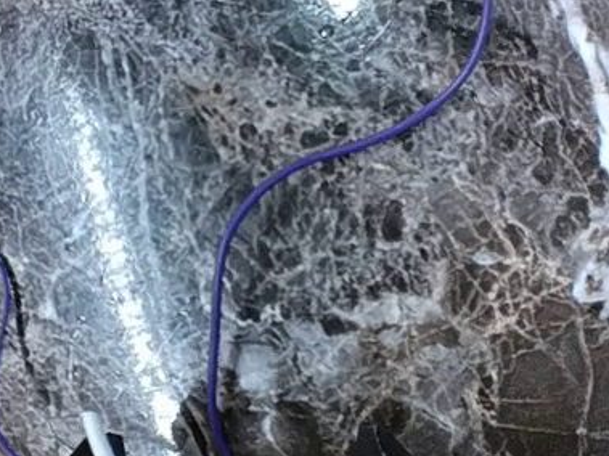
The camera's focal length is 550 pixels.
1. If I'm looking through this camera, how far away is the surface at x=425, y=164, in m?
0.105
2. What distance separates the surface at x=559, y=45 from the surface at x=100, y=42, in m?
0.104
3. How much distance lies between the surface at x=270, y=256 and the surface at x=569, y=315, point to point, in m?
0.060
